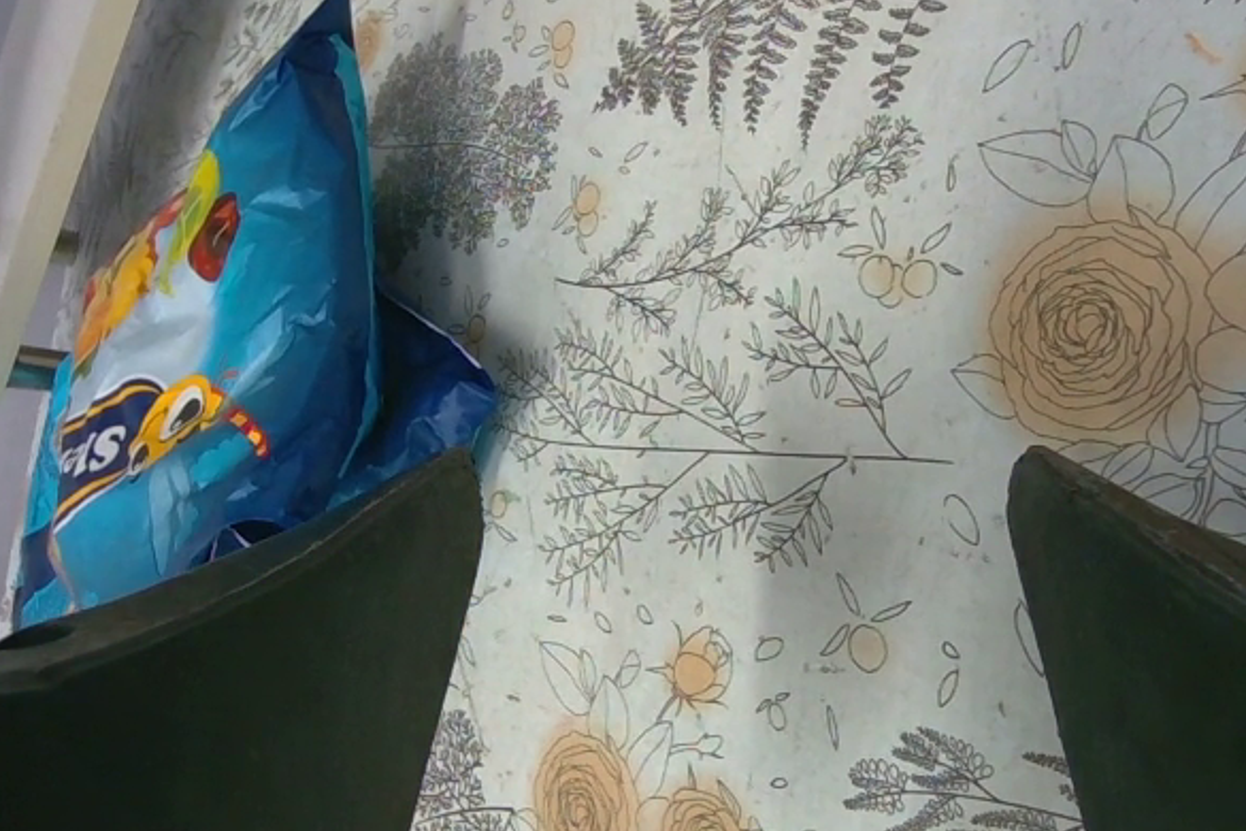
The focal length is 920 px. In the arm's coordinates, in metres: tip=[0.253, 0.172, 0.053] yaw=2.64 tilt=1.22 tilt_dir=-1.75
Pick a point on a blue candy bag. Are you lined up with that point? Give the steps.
Blue candy bag: pixel (222, 371)
Spot straight below the gripper: (906, 487)
Error right in the picture ~ -0.182 m
Error up in the picture ~ 0.038 m
Picture right, in the arm's axes = (cos(yaw), sin(yaw)) = (cos(2.64), sin(2.64)) = (-0.877, 0.481)
Picture up, in the arm's axes = (-sin(yaw), cos(yaw)) = (-0.481, -0.877)
Move = error right * picture right + error up * picture up = -0.182 * (-0.877, 0.481) + 0.038 * (-0.481, -0.877) = (0.141, -0.121) m
New position = tip + move = (0.253, 0.172) + (0.141, -0.121) = (0.394, 0.051) m
Length of the move = sqrt(0.141**2 + (-0.121)**2) = 0.186 m
Lined up (within 0.02 m)? 0.186 >= 0.02, so no
